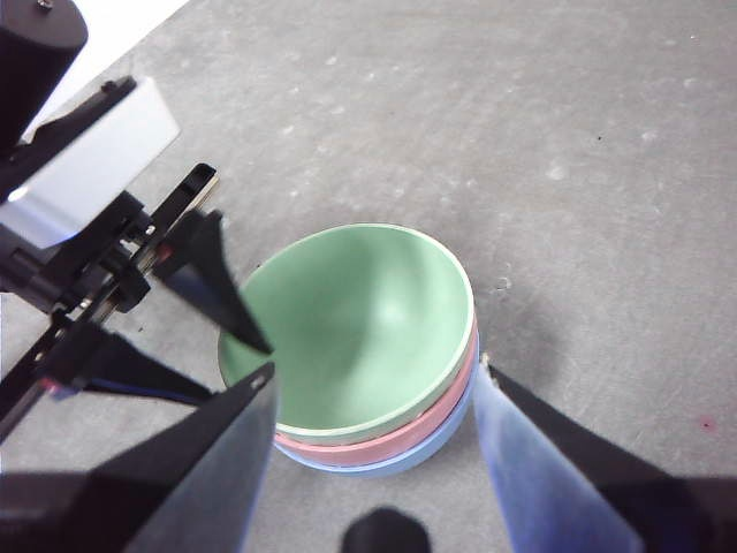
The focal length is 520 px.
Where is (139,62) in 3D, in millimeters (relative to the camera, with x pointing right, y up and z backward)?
(-378, 338, -831)

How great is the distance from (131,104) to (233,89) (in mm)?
542

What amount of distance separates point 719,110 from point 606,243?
18.2cm

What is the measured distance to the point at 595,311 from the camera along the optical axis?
37.2cm

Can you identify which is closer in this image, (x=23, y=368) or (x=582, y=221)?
(x=23, y=368)

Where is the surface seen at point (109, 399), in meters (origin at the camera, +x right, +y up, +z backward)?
(-0.223, -0.104, -0.436)

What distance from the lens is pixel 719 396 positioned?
1.039ft

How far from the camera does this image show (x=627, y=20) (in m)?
0.577

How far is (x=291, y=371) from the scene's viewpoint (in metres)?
0.326

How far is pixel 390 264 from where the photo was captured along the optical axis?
1.086 feet

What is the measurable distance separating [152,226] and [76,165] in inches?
2.86

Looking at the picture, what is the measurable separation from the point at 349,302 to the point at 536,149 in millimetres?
257

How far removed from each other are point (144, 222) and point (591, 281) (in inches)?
12.01

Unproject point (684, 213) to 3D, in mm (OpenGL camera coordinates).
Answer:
(237, 47, -402)

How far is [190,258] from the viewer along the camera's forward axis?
24.9 cm

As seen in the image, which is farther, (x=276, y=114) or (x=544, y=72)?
(x=276, y=114)

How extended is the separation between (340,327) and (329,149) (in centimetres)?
28.3

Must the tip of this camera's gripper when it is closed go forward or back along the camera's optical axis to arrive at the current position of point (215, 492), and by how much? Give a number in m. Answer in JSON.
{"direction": "back", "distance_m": 0.044}

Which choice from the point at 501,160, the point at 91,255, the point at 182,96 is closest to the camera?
the point at 91,255

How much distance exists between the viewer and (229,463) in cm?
9.4

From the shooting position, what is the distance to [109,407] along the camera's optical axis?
1.413 feet

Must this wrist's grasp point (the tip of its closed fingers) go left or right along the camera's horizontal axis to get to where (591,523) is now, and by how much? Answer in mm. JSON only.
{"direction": "right", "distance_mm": 31}

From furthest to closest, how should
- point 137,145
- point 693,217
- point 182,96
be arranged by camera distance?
point 182,96
point 693,217
point 137,145

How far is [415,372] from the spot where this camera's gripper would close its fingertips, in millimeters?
193

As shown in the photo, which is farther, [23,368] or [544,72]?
[544,72]

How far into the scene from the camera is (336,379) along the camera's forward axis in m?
0.334

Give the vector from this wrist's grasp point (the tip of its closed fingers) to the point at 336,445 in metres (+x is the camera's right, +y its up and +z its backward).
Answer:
(-0.019, -0.055, -0.112)
